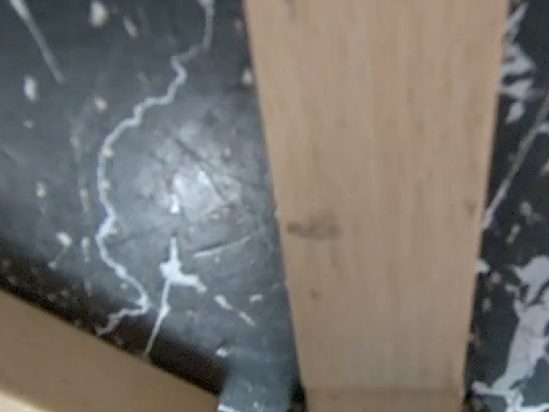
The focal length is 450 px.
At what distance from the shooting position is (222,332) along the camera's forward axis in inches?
3.53

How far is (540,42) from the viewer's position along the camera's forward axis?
4.9 cm

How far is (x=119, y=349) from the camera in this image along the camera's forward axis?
0.097 meters

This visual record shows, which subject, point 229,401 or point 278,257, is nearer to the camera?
point 278,257

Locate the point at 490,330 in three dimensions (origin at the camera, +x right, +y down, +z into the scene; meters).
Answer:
(0.040, 0.022, 0.077)

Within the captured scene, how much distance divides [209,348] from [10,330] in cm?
3.2

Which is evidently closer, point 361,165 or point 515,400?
point 361,165

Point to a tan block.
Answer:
[378,78]

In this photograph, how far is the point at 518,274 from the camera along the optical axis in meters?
0.069

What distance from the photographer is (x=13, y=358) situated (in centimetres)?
8.7

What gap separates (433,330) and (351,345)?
0.039 feet

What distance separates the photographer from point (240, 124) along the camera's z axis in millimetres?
65

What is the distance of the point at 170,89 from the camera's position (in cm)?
6.5

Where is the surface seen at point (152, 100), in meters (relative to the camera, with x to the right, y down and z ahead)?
(-0.016, -0.014, 0.067)

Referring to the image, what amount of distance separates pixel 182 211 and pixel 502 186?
1.96 inches

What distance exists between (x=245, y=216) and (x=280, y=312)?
0.020 m

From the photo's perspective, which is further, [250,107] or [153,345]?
[153,345]

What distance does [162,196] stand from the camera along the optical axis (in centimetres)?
7.5
